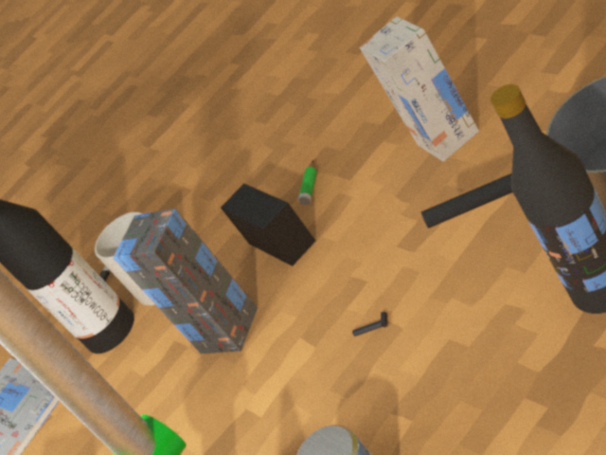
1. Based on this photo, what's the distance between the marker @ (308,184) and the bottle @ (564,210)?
Roughly 0.58 m
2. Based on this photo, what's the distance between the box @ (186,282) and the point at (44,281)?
Roughly 0.25 m
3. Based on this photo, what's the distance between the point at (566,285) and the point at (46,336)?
Roughly 0.56 m
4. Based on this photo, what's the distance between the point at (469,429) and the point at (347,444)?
Roughly 0.16 m
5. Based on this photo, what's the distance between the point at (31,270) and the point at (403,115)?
Roughly 0.56 m
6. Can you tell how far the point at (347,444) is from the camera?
Roughly 1.10 m
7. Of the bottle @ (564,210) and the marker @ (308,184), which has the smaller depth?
The bottle
